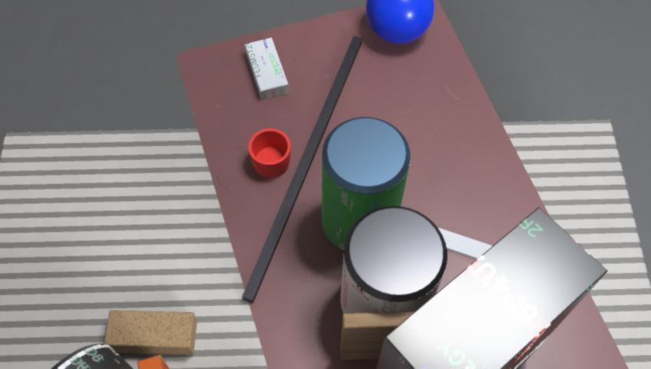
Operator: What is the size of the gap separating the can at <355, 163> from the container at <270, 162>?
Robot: ~2 inches
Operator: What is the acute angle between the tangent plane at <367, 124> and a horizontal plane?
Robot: ~0 degrees
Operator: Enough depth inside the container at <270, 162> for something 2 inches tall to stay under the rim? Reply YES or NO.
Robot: NO
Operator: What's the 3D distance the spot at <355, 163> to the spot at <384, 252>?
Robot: ~3 inches
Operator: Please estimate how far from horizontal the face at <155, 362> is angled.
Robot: ~1 degree
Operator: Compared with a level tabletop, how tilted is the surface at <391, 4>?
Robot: ~38 degrees
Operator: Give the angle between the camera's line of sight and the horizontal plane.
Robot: ~62 degrees
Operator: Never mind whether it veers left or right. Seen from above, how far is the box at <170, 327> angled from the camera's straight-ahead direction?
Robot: ~89 degrees
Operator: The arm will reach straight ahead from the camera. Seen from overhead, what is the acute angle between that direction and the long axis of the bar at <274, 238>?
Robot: ~19 degrees
